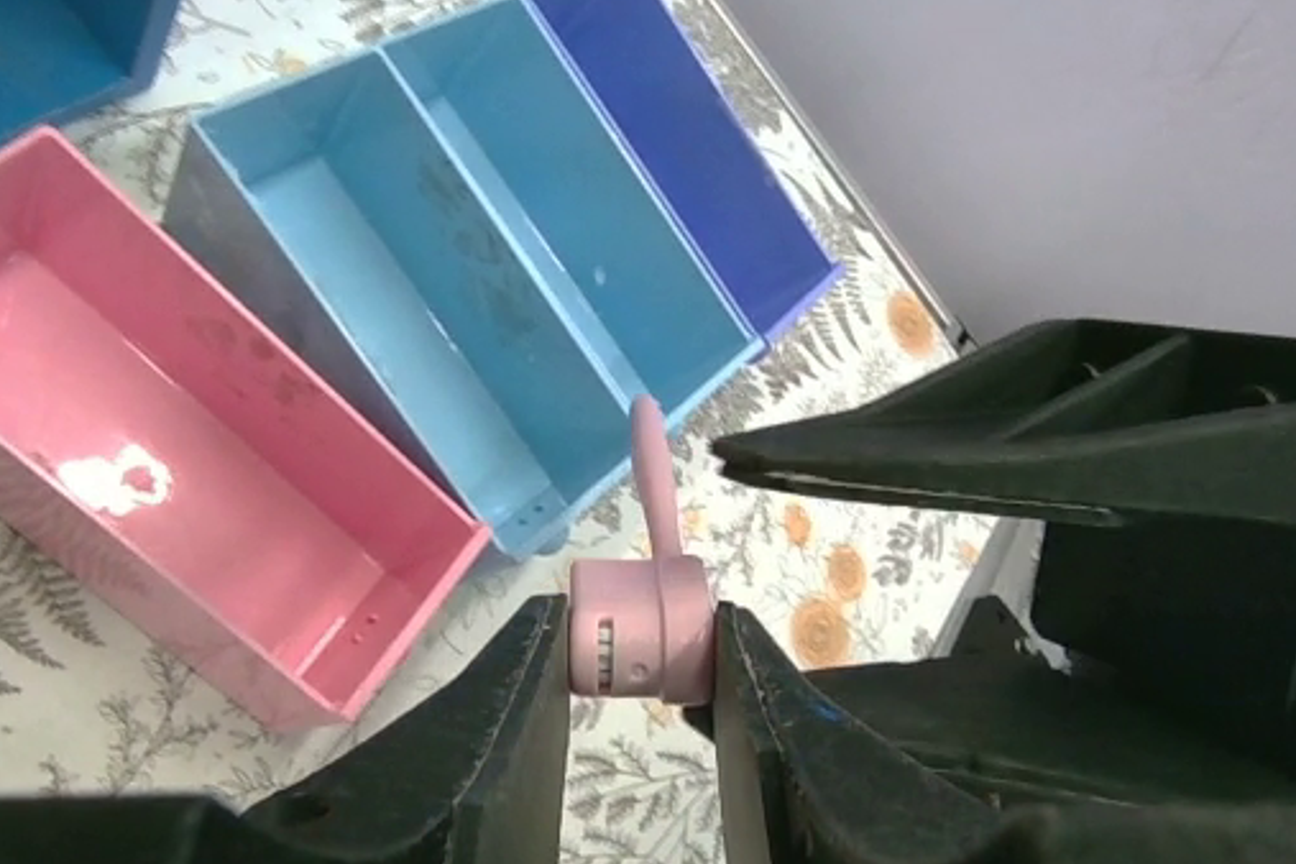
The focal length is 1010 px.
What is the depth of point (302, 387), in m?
0.300
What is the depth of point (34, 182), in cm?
28.3
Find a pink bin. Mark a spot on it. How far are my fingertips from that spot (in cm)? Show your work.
Where the fingertips would meet: at (643, 626), depth ≈ 14.9 cm
Pink bin: at (49, 354), depth ≈ 31.6 cm
Ahead = object depth - fingertip depth = 31.6 - 14.9 = 16.7 cm
Right of the fingertips ≈ -19.0 cm
Down from the fingertips ≈ -6.6 cm
Total distance = √(ahead² + right² + down²) = √(16.7² + (-19.0)² + (-6.6)²) = 26.1 cm
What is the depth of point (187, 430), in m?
0.335
